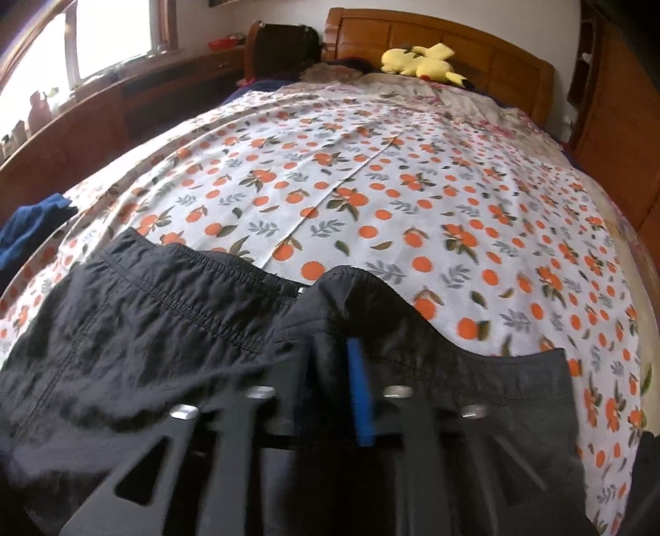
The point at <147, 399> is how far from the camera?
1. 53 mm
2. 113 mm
2
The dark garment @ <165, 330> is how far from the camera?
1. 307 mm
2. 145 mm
2
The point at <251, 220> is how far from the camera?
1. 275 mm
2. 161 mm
1
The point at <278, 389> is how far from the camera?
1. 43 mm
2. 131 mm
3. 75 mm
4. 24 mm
3
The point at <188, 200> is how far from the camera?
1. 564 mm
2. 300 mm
2
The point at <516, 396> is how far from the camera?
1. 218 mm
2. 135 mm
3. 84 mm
2
